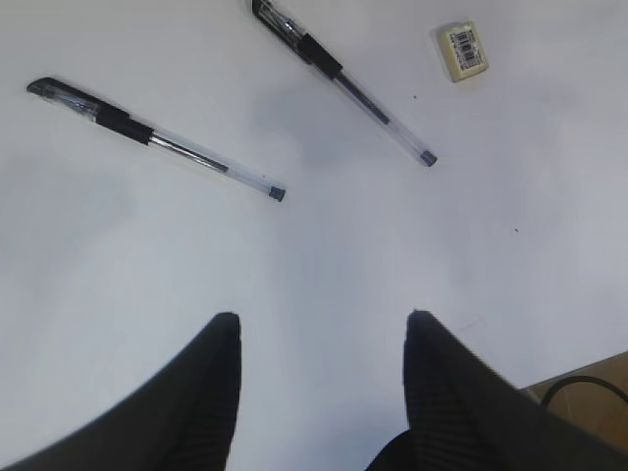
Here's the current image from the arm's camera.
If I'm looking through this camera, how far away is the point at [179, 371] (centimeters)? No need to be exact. 9
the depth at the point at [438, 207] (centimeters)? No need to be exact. 31
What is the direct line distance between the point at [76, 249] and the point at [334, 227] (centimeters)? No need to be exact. 15
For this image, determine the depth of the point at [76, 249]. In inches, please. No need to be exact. 11
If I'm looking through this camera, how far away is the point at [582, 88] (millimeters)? 335
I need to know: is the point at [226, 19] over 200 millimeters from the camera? Yep
